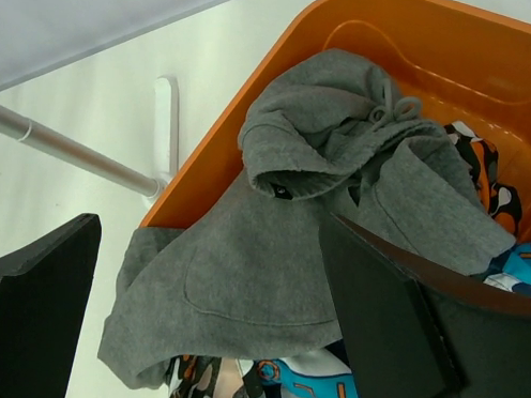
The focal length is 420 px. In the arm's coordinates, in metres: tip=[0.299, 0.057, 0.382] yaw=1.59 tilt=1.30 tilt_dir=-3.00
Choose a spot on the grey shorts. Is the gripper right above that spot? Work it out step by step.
Grey shorts: pixel (294, 260)
Going straight down, the gripper lands at: (315, 285)
Gap right in the picture ~ -0.016 m
Gap up in the picture ~ 0.021 m
Picture right, in the arm's axes = (cos(yaw), sin(yaw)) = (cos(1.59), sin(1.59)) = (-0.019, 1.000)
Picture up, in the arm's axes = (-sin(yaw), cos(yaw)) = (-1.000, -0.019)
Move = gap right * picture right + gap up * picture up = -0.016 * (-0.019, 1.000) + 0.021 * (-1.000, -0.019) = (-0.021, -0.016) m
Goal = tip + move = (0.299, 0.057) + (-0.021, -0.016) = (0.278, 0.041) m
Distance to move = sqrt((-0.021)**2 + (-0.016)**2) = 0.026 m
Lined up (within 0.02 m)? 0.026 >= 0.02, so no
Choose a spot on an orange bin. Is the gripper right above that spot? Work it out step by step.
Orange bin: pixel (423, 25)
Going straight down, the gripper lands at: (315, 285)
Gap right in the picture ~ 0.117 m
Gap up in the picture ~ 0.234 m
Picture right, in the arm's axes = (cos(yaw), sin(yaw)) = (cos(1.59), sin(1.59)) = (-0.019, 1.000)
Picture up, in the arm's axes = (-sin(yaw), cos(yaw)) = (-1.000, -0.019)
Move = gap right * picture right + gap up * picture up = 0.117 * (-0.019, 1.000) + 0.234 * (-1.000, -0.019) = (-0.236, 0.113) m
Goal = tip + move = (0.299, 0.057) + (-0.236, 0.113) = (0.063, 0.170) m
Distance to move = sqrt((-0.236)**2 + 0.113**2) = 0.262 m
Lined up (within 0.02 m)? 0.262 >= 0.02, so no
